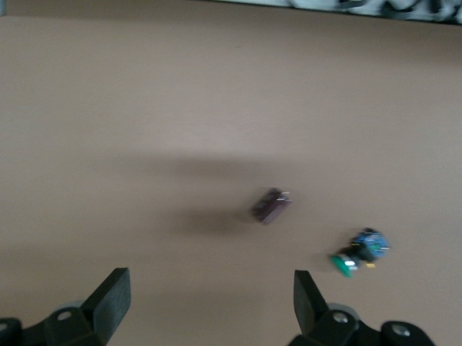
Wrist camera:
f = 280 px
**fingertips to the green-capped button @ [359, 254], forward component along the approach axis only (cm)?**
23.9 centimeters

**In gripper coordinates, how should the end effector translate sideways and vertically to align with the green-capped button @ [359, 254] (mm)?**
right: 202 millimeters, down: 89 millimeters

